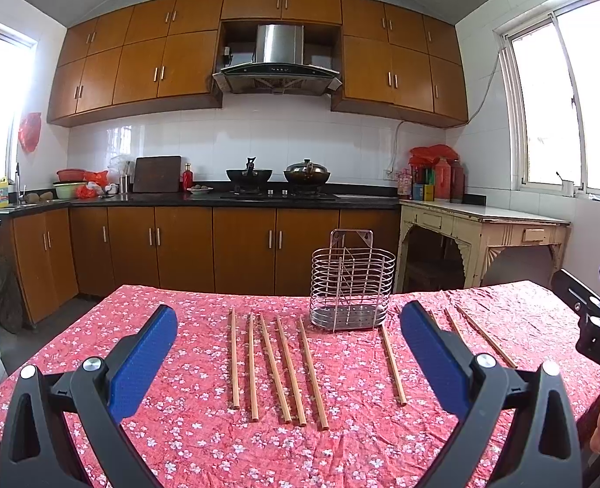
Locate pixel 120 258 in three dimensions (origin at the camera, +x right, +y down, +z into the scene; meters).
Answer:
(-1.173, 0.109, 1.494)

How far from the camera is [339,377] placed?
33.1 centimetres

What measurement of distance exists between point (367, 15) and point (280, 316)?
217.4 centimetres

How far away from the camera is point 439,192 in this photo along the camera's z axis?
1.843 meters

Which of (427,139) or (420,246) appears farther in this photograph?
(427,139)

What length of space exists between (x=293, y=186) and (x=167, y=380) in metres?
1.617

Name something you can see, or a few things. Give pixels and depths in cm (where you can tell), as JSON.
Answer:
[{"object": "red floral tablecloth", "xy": [225, 447], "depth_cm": 20.4}, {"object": "empty wire utensil holder", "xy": [352, 283]}, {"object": "cream side table", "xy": [487, 224], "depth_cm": 83.5}]

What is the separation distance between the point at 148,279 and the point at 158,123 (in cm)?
126.8

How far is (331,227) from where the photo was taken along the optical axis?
1595 millimetres

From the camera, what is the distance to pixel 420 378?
31.8 cm

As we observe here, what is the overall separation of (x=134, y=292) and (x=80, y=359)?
260mm

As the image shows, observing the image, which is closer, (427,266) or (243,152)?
(427,266)

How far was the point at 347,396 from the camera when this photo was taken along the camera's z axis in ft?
0.963

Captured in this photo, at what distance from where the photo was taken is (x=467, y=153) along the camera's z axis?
6.017ft

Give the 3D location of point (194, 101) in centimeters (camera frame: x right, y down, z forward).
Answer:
(-75.3, -101.9, 164.1)

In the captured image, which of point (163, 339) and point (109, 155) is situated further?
point (109, 155)

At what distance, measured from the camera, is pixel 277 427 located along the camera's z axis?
0.786 ft

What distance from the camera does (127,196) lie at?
1638mm
